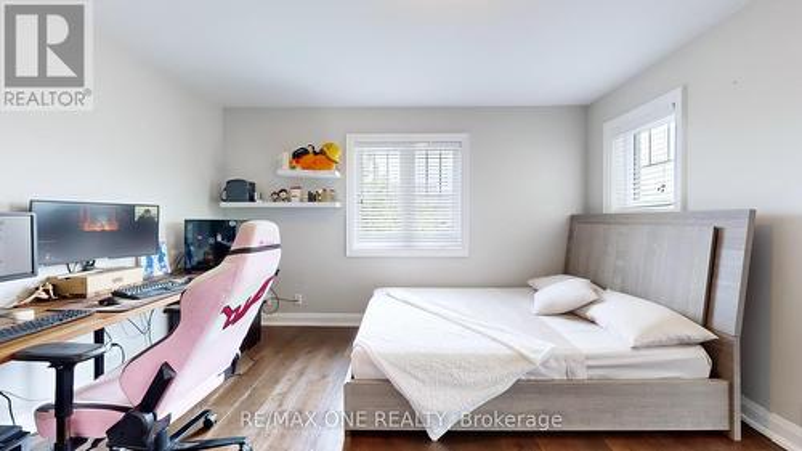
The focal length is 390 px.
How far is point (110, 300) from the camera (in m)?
2.027
